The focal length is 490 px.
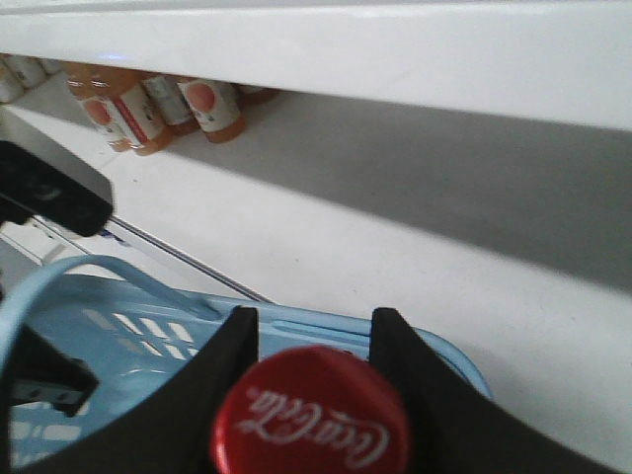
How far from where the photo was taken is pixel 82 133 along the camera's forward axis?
0.963 m

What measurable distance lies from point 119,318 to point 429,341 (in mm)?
183

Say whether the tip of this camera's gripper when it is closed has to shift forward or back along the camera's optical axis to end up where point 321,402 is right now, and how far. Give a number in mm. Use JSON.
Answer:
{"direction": "back", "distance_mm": 44}

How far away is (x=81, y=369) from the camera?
0.236 meters

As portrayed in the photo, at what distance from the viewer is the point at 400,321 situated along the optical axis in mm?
110

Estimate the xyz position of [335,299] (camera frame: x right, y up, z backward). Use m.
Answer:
(0.016, -0.071, -0.445)

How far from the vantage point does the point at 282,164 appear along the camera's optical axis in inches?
23.87

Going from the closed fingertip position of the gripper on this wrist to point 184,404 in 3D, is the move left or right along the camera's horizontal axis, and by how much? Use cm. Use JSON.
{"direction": "left", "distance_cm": 2.1}

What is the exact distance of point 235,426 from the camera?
68mm

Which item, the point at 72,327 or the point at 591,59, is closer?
the point at 591,59

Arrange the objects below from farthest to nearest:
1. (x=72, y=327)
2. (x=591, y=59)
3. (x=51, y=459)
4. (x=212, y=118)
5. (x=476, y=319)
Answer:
(x=212, y=118) → (x=476, y=319) → (x=72, y=327) → (x=591, y=59) → (x=51, y=459)

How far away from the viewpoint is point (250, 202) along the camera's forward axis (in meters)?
0.569

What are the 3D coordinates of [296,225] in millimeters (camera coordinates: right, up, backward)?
(-22, -3, -523)

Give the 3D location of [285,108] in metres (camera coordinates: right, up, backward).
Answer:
(-0.045, 0.163, -0.691)

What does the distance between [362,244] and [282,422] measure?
412mm

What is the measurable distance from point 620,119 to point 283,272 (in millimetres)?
393

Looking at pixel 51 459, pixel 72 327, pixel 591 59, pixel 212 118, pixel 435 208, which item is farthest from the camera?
pixel 212 118

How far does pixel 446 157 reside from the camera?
53.3 cm

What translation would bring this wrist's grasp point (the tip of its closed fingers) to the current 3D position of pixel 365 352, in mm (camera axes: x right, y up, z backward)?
(21, -26, -91)

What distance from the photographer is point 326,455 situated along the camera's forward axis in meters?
0.068

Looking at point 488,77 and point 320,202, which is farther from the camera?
point 320,202

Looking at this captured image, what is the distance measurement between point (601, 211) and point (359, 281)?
0.218m

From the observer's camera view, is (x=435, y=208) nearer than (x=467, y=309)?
No

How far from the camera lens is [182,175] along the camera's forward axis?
25.58 inches

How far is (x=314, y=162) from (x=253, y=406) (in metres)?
0.527

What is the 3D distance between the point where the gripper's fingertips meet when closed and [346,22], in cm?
8.7

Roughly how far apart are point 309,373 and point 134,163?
2.259 ft
